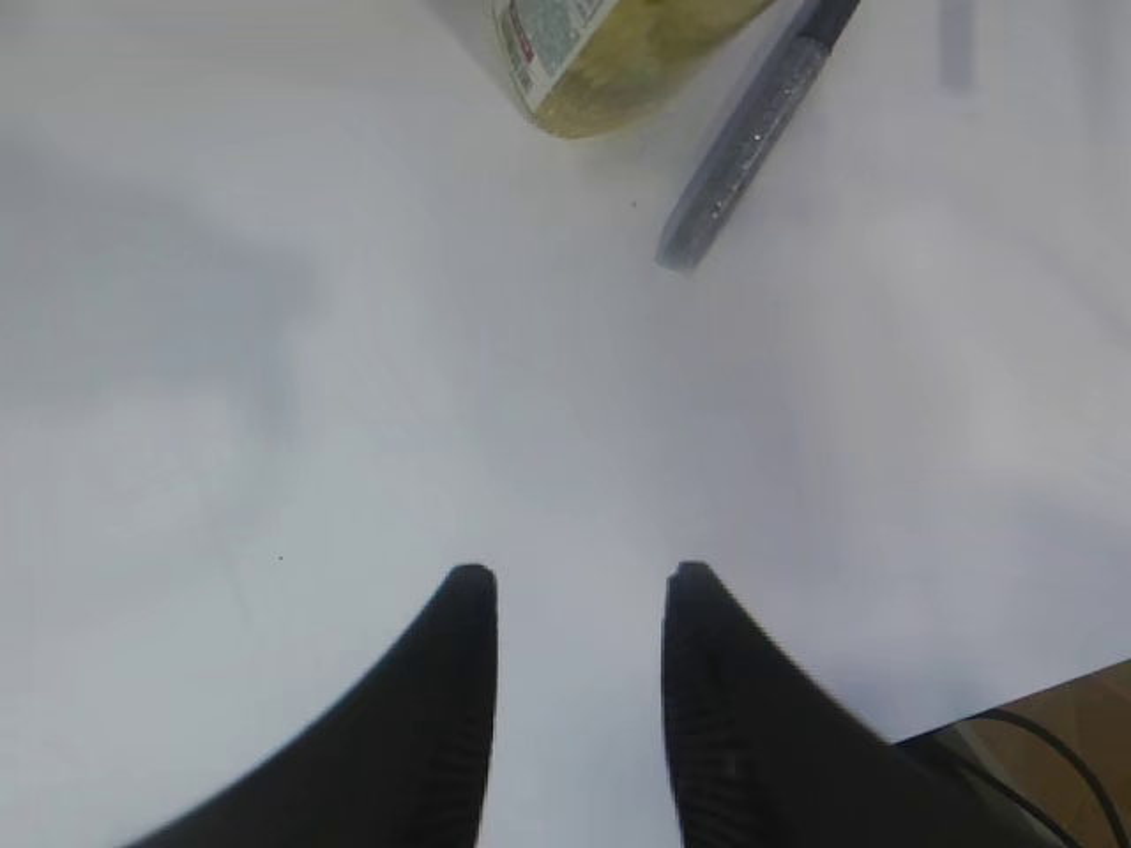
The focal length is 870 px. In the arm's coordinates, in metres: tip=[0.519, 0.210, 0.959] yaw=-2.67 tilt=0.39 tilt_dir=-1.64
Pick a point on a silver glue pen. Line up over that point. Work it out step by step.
Silver glue pen: at (739, 151)
Spot straight below the gripper: (462, 464)
Error right in the image: about 0.101 m
Error up in the image: about 0.115 m
Image right, in the arm's axes = (cos(yaw), sin(yaw)) = (cos(-2.67), sin(-2.67)) = (-0.891, -0.454)
Image up, in the arm's axes = (-sin(yaw), cos(yaw)) = (0.454, -0.891)
Move = error right * image right + error up * image up = 0.101 * (-0.891, -0.454) + 0.115 * (0.454, -0.891) = (-0.038, -0.148) m
Goal = tip + move = (0.519, 0.210) + (-0.038, -0.148) = (0.481, 0.062) m
Distance to move = sqrt((-0.038)^2 + (-0.148)^2) = 0.153 m
Lined up before moving (within 0.02 m)? 0.153 >= 0.02, so no
